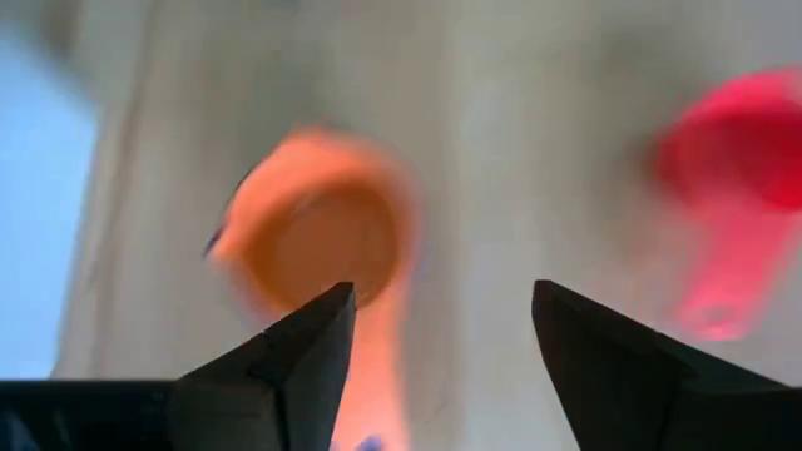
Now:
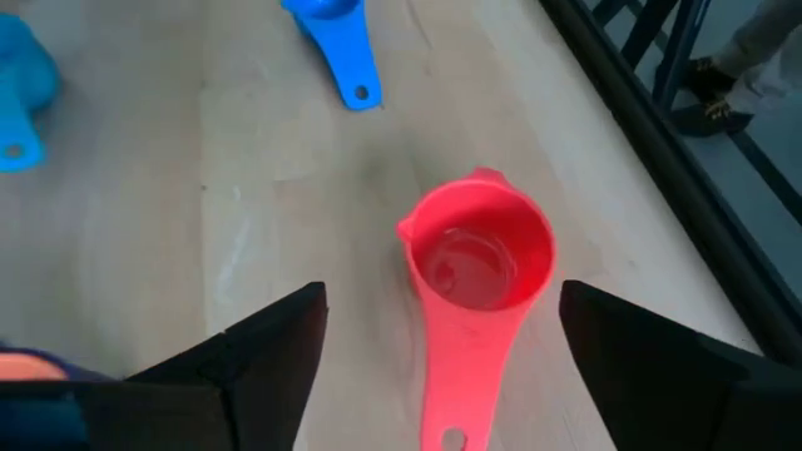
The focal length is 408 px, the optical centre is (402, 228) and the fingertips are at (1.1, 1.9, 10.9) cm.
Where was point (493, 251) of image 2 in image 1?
[760, 150]
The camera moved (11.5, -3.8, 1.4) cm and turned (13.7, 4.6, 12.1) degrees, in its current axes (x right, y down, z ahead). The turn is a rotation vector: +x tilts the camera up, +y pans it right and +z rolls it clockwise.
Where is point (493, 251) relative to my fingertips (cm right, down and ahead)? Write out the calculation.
Match in image 1: (760, 150)
Lens distortion: small
Corrected for the turn = (760, 150) rotated by (-13.7, -4.6, -12.1) degrees = (683, 187)
Shift in x = 683 − 493 = 190 px
Pixels from centre = 683 − 402 = 281 px
Depth = (focal length × move right − pixels from centre × move ahead) ÷ shift = (408 × 11.5 − 281 × 1.4) ÷ 190 = (4692 − 393.4) ÷ 190 = 4298.6 ÷ 190 = 22.6 cm
Right of the camera = (x − centre x) × depth ÷ focal length = (493 − 402) × 22.6 ÷ 408 = 5.0 cm
Down from the camera = (y − centre y) × depth ÷ focal length = (251 − 228) × 22.6 ÷ 408 = 1.3 cm
Offset = (right, down, depth) − fingertips = (5.0, 1.3, 22.6) − (1.1, 1.9, 10.9) = (3.9, -0.6, 11.7) cm
Is that point where the fingertips would close? no
